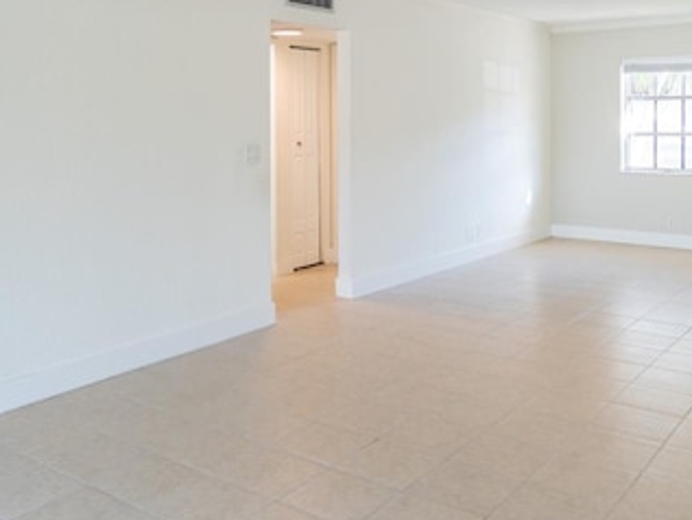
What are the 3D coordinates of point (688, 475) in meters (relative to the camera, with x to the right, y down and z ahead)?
(1.35, 0.84, 3.30)

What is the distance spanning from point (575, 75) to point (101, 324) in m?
6.76

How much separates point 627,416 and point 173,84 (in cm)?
303

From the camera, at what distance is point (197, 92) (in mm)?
4925

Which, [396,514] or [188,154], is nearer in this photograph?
[396,514]

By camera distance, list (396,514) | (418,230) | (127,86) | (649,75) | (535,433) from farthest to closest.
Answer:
(649,75), (418,230), (127,86), (535,433), (396,514)

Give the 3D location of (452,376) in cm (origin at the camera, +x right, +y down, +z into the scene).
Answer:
(59, 64, 458)

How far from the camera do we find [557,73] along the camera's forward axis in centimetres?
952

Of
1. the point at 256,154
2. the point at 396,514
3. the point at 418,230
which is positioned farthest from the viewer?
the point at 418,230

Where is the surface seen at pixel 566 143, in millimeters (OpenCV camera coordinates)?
(2547, -1356, 9604)

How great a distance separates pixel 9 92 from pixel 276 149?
4.09 m

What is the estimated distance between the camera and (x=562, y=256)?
8505mm

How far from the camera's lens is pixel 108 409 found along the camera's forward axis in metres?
4.04

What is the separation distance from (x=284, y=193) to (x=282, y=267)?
2.31ft

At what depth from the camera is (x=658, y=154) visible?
9.09 meters

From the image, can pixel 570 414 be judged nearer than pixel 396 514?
No

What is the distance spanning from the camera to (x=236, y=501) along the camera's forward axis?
3.07 meters

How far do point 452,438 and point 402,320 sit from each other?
7.26 feet

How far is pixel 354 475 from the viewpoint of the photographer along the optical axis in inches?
130

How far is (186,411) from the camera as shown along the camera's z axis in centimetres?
401

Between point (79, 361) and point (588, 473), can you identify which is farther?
point (79, 361)

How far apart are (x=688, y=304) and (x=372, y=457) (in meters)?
3.82

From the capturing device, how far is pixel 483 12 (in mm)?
7909
